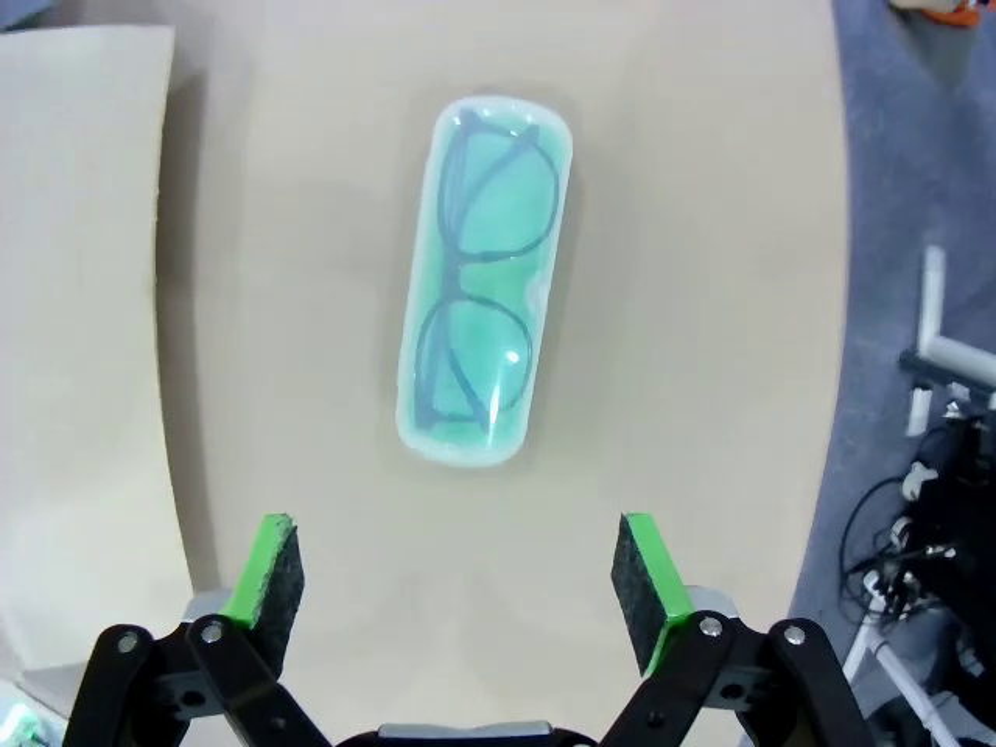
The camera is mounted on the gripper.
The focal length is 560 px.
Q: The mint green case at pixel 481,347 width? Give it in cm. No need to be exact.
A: Close to 6 cm.
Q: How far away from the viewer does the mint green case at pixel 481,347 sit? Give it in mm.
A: Somewhere near 242 mm.
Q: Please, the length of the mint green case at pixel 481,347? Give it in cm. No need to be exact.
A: My estimate is 17 cm.
